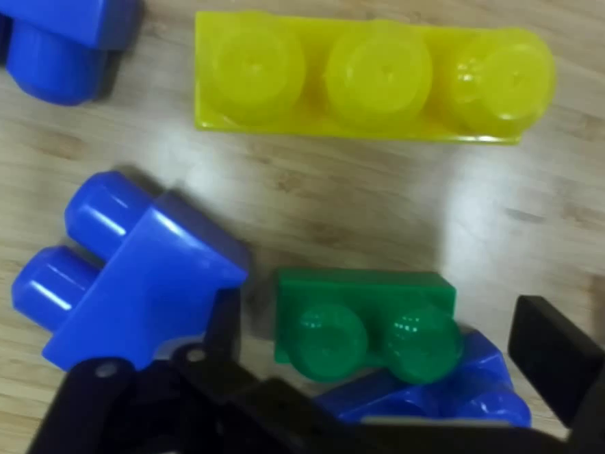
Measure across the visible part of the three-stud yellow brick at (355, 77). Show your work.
Actual size ≈ 8.7 cm
Endpoints: (194, 69), (554, 87)
Apparent size = √((554 − 194)² + (87 − 69)²) = 360 px
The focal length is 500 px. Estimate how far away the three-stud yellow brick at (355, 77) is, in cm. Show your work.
Distance from the camera = focal length × actual size / apparent size = 500 × 8.7 / 360 = 12.1 cm
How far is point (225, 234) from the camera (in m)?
0.179
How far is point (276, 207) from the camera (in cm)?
18.3
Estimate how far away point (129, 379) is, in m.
0.104
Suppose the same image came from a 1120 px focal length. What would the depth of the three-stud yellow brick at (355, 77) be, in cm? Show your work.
Distance from the camera = focal length × actual size / apparent size = 1120 × 8.7 / 360 = 27.1 cm
